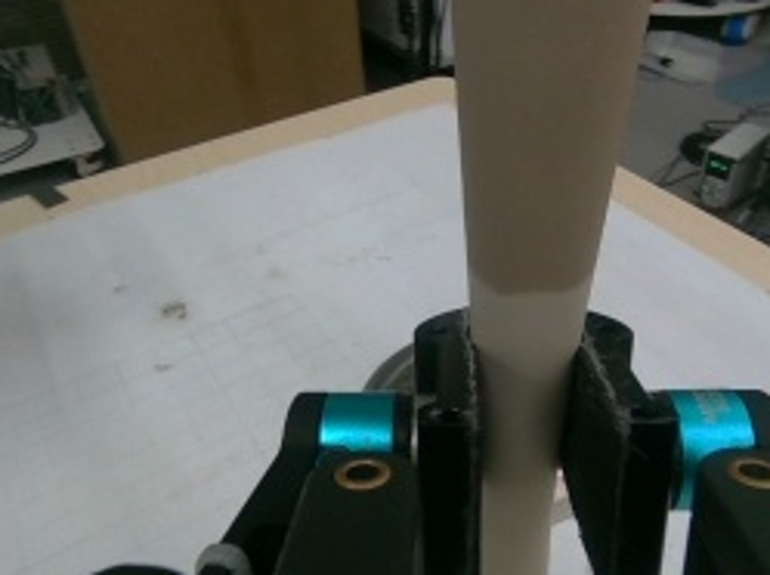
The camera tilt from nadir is 53°.
